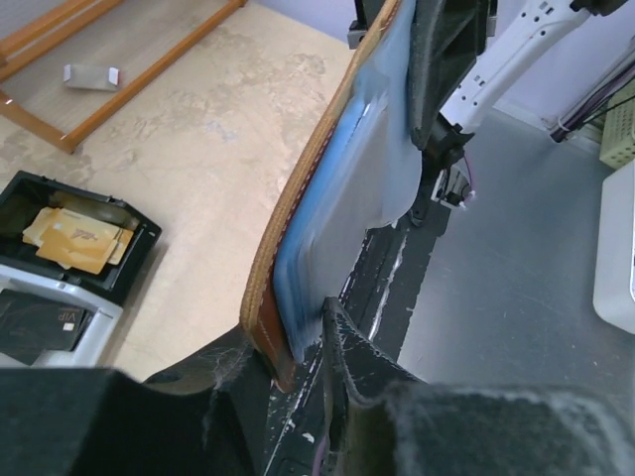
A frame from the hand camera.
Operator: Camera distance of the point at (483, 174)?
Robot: roughly 29.0 inches
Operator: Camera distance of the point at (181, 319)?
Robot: roughly 20.7 inches
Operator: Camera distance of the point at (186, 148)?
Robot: roughly 25.2 inches
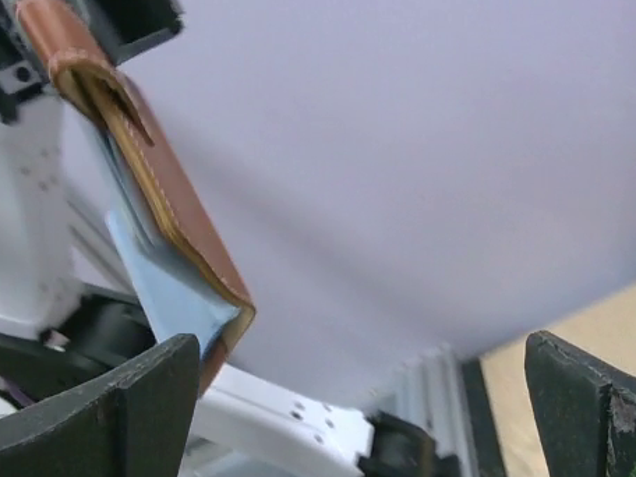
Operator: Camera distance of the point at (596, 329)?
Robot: roughly 24.0 inches
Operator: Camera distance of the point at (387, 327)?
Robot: roughly 29.8 inches
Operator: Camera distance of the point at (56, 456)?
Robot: roughly 3.2 inches
